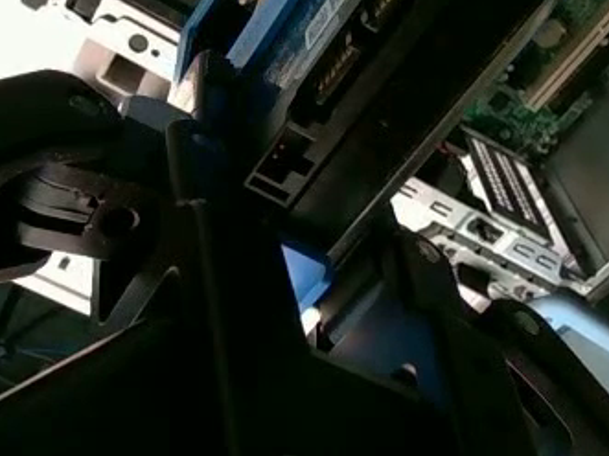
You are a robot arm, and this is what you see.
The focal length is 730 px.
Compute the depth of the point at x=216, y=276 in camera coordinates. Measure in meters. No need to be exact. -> 0.09 meters
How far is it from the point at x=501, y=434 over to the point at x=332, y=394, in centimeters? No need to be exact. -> 2 centimeters
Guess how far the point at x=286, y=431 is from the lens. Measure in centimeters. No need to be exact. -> 7 centimeters
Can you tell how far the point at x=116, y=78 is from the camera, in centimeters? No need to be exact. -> 48 centimeters
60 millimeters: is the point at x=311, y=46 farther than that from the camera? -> yes
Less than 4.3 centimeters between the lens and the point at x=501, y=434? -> no
